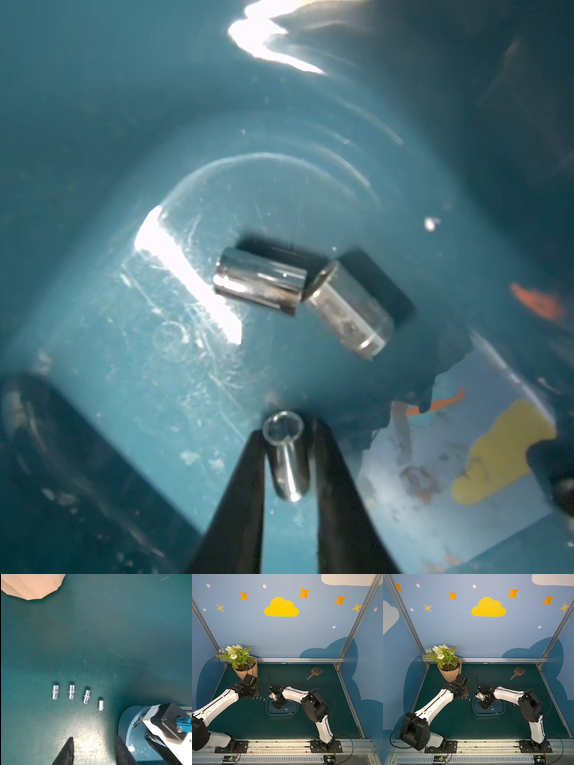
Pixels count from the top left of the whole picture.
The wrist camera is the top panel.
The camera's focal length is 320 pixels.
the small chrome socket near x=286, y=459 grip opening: 1 centimeter
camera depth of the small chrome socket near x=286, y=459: 9 centimeters
